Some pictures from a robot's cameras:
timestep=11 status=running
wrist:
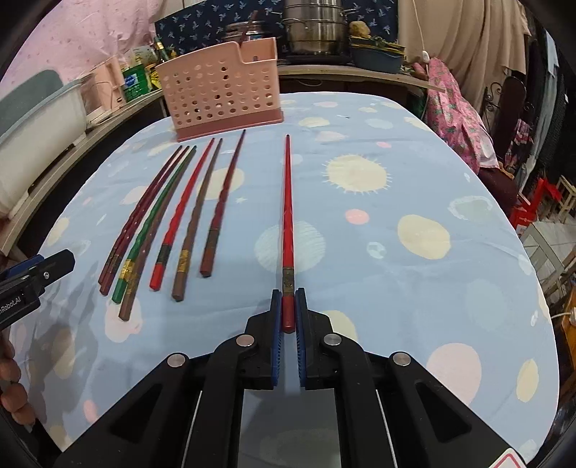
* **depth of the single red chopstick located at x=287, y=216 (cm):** 17
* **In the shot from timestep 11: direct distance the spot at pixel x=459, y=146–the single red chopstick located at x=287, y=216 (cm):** 99
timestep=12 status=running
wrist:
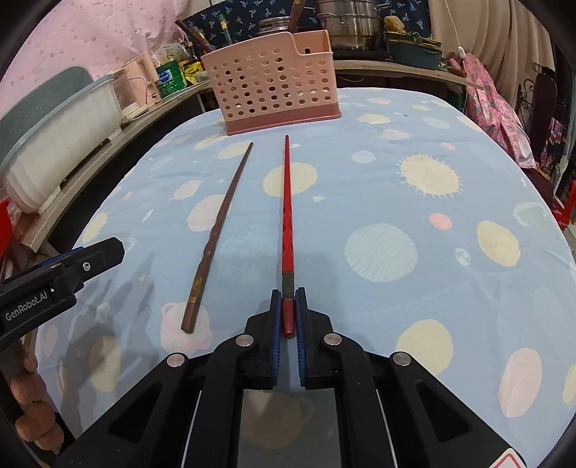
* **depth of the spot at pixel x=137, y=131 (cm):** 41
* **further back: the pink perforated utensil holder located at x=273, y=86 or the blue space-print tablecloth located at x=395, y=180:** pink perforated utensil holder
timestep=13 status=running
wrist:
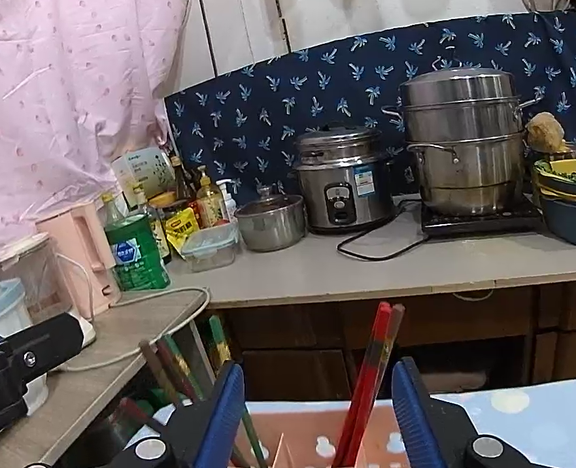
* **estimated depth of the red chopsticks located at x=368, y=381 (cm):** 25
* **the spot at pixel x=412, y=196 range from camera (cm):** 124
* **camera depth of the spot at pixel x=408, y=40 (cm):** 106
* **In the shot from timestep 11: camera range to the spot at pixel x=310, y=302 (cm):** 13
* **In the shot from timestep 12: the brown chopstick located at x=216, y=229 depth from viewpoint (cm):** 18
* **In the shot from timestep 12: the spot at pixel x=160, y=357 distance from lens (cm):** 12
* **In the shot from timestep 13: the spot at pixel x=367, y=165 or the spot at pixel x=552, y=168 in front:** spot at pixel x=552, y=168
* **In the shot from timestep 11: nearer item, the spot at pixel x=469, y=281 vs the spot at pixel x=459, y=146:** spot at pixel x=469, y=281
